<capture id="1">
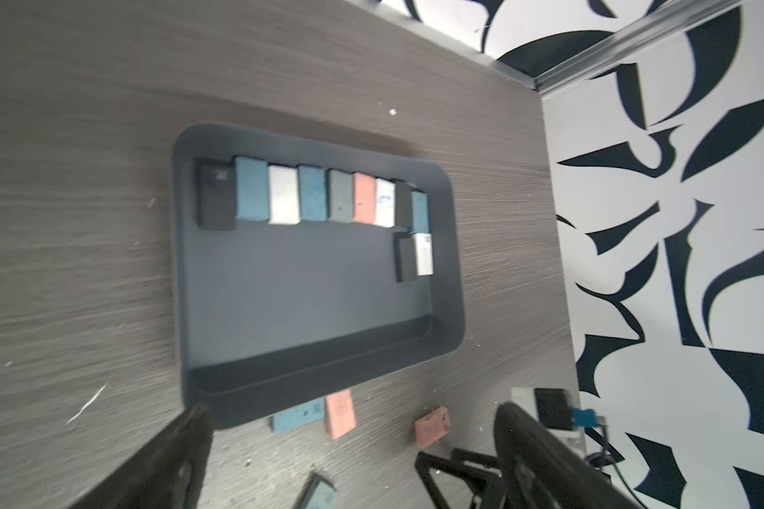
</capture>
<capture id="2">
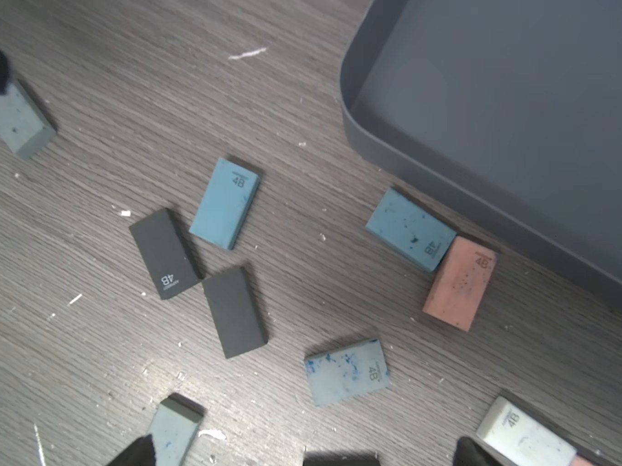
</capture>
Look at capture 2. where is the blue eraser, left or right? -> Right.
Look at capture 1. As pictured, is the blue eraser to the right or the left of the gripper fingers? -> Left.
